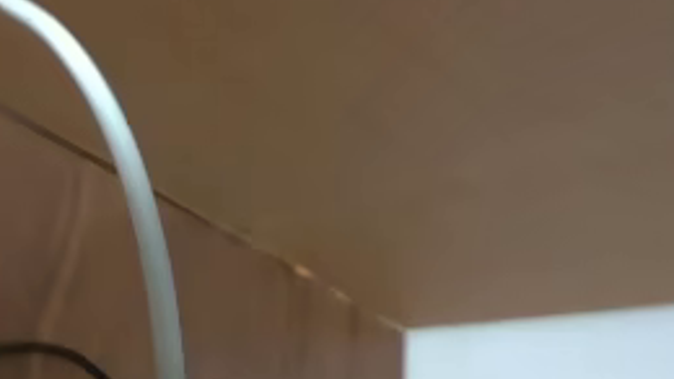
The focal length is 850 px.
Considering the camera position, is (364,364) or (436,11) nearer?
(436,11)

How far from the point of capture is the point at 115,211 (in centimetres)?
47.6

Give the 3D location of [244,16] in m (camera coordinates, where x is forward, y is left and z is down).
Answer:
(0.349, 0.039, -0.072)

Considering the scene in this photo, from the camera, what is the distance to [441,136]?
429mm

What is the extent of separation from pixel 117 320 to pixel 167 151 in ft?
0.322

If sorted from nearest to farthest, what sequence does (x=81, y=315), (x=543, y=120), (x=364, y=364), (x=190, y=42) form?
(x=190, y=42) < (x=543, y=120) < (x=81, y=315) < (x=364, y=364)

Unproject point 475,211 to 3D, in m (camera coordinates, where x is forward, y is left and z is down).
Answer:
(0.509, -0.076, 0.012)

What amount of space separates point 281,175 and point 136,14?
155 millimetres

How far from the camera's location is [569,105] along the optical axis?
399 millimetres

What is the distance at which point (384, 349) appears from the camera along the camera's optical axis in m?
0.686

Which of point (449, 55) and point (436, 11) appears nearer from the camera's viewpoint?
point (436, 11)

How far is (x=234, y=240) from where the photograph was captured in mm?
559

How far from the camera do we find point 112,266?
0.466 meters

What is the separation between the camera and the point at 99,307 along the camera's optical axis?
45.4 centimetres

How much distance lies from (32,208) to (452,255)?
27.4 centimetres

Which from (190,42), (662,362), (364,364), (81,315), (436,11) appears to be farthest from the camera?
(364,364)

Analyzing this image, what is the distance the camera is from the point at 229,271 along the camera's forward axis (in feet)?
1.806

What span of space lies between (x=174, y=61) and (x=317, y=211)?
0.550 ft

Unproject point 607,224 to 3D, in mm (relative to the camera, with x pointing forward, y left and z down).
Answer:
(513, -148, 18)

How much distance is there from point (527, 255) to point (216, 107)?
24.1cm

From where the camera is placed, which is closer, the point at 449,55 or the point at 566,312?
the point at 449,55

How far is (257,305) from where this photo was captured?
1.862 feet

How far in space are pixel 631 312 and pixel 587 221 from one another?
0.155 meters
